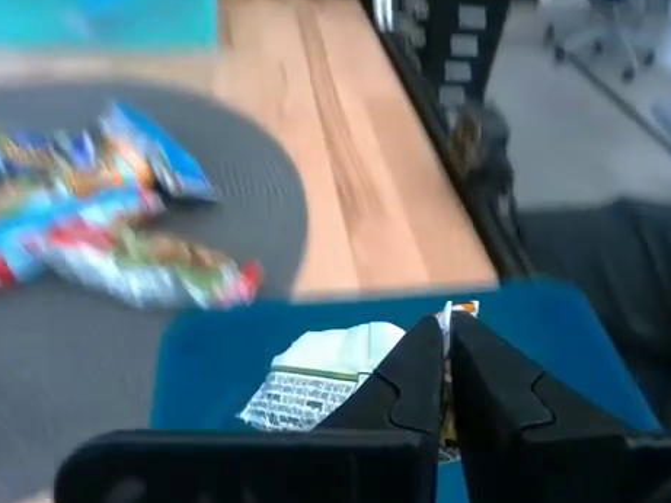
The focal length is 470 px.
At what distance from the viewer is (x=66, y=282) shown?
0.286 m

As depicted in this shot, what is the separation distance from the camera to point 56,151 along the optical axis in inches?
13.56

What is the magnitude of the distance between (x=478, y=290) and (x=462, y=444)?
15.8 centimetres

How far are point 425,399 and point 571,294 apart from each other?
181 mm

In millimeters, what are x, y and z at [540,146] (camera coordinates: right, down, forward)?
(860, -443, 1893)

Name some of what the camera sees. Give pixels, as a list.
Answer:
- silver-grey bar [322,378]

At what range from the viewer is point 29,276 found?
0.287 m

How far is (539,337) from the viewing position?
0.211 meters

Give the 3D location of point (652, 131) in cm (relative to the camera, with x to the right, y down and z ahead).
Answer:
(148.6, -56.5, 205.3)

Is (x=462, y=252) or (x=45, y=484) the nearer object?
(x=45, y=484)

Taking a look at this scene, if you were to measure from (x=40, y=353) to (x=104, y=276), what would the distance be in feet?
0.157

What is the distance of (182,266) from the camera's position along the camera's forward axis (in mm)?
262

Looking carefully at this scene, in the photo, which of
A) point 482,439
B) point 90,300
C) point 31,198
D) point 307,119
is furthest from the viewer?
point 307,119

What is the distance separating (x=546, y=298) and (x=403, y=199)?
0.161 meters

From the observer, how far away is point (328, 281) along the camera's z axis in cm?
29.9

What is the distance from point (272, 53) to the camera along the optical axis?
0.516 meters

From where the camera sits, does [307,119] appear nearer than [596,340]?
No

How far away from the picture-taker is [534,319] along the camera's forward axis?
0.707ft
